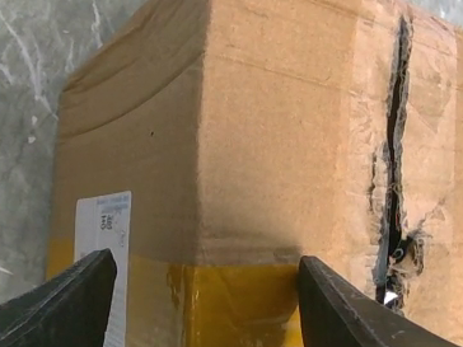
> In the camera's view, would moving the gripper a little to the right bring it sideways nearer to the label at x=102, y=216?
no
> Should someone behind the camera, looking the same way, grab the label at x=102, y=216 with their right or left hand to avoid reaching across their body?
left
